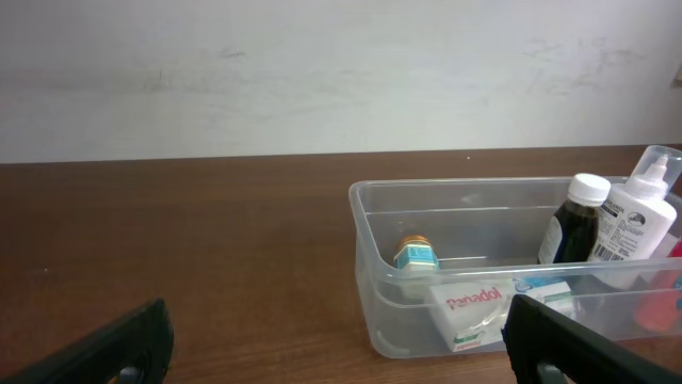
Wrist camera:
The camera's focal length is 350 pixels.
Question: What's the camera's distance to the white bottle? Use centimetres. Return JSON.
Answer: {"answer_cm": 31.8}

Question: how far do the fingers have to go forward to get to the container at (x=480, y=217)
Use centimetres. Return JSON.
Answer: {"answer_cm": 23.4}

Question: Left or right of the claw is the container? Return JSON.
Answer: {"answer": "right"}

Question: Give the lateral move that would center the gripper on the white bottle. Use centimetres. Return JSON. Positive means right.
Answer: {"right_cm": 27.5}

